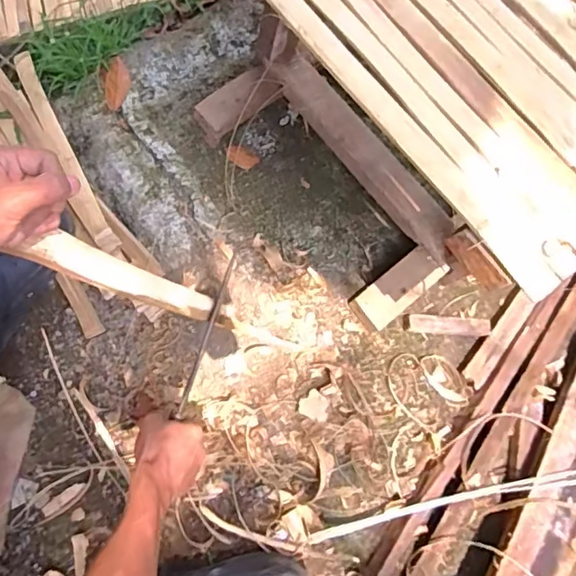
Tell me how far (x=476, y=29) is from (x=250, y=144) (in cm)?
42.0

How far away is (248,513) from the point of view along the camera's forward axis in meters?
0.776

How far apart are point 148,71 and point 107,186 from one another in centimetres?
22.2

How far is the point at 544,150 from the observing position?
498 millimetres

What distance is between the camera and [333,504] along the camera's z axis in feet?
2.532

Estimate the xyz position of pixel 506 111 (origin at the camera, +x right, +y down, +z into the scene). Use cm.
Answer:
(20.1, -17.2, 50.2)

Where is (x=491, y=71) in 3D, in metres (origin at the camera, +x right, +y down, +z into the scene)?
(0.195, -0.217, 0.514)

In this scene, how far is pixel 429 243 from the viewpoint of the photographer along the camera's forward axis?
0.811 metres

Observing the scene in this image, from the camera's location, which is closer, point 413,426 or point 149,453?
point 149,453

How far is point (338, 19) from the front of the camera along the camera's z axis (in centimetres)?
49.1

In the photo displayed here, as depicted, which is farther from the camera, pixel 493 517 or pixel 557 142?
pixel 493 517

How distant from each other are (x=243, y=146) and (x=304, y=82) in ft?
0.472

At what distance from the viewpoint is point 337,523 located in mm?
773

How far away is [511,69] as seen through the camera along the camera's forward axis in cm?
51.7

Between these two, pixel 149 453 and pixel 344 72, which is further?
pixel 149 453

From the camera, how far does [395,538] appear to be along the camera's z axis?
0.749m

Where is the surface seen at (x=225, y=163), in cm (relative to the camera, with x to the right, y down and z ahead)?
(-11.0, -21.3, 83.5)

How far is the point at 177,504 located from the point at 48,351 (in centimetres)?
29.2

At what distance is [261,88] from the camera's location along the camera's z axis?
818 mm

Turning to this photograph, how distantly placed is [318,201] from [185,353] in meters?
0.322

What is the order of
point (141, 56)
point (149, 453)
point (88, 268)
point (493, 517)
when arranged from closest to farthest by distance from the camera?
point (88, 268) → point (149, 453) → point (493, 517) → point (141, 56)

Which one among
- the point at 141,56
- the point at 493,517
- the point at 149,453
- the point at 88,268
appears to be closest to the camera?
the point at 88,268

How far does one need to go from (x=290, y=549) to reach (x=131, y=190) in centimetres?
56.4
